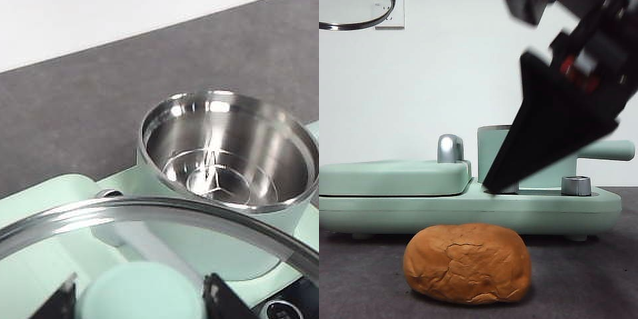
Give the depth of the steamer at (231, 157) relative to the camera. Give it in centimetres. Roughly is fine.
49 cm

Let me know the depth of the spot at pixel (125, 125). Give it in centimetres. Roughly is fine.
67 cm

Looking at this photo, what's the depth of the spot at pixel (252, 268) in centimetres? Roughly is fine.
42 cm

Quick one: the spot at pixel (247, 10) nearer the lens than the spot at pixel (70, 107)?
nope

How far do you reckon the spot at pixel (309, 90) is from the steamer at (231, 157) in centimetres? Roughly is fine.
35 cm

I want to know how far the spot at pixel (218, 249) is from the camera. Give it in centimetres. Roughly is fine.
40 cm

